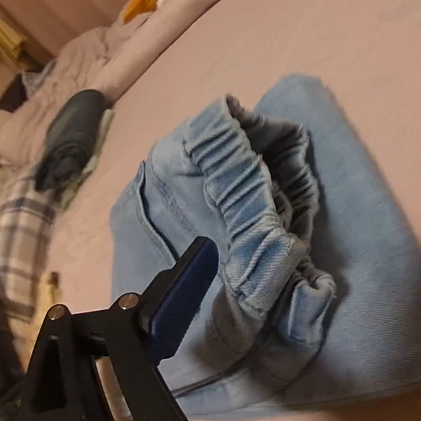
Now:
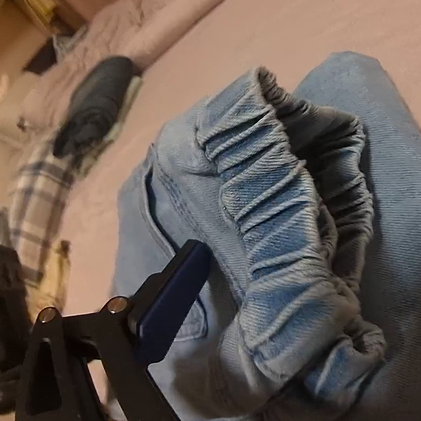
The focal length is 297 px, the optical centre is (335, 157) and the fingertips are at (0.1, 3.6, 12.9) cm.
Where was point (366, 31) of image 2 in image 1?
[310, 53]
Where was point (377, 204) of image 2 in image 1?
[321, 187]
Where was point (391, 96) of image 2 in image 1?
[329, 107]
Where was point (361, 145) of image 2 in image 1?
[306, 144]
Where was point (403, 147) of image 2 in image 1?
[340, 144]
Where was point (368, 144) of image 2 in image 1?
[312, 144]
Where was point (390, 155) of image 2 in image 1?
[329, 150]
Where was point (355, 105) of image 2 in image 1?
[300, 116]
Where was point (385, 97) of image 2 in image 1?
[324, 108]
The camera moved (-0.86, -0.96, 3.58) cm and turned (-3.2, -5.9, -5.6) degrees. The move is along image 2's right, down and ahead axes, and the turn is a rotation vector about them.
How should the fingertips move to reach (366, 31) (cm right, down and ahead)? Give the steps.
Same point in image 1: (310, 53)
Lens distortion: too large to triangulate
Depth by eye ≈ 20.8 cm
Right of the camera ≈ 2.3 cm
Down from the camera ≈ -9.5 cm
From the fingertips = (right, down, depth) - fingertips = (2.3, -9.5, 20.8) - (0.1, 3.6, 12.9) = (2.2, -13.1, 7.9) cm
Between the fingers? no
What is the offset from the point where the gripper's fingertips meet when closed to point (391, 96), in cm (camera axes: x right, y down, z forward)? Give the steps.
Same point in image 1: (329, 107)
Lens distortion: small
With the camera's turn undone = (329, 107) rotated by (3.2, 5.9, 5.6) degrees = (366, 91)
Parallax in x = 366 - 391 = -25 px
Pixels from centre = 366 - 335 = 31 px
Depth = (focal length · move right - pixels from centre · move ahead) / parallax = (297 · (-0.86) - 31 · 3.58) / (-25) = (-255.42 - 110.98) / (-25) = -366.4 / (-25) = 14.7 cm
Right of the camera = (x - centre x) · depth / focal length = (391 - 335) · 14.7 / 297 = 2.8 cm
Down from the camera = (y - centre y) · depth / focal length = (96 - 157) · 14.7 / 297 = -3.0 cm
From the fingertips = (right, down, depth) - fingertips = (2.8, -3.0, 14.7) - (0.1, 3.6, 12.9) = (2.7, -6.6, 1.8) cm
Between the fingers? no
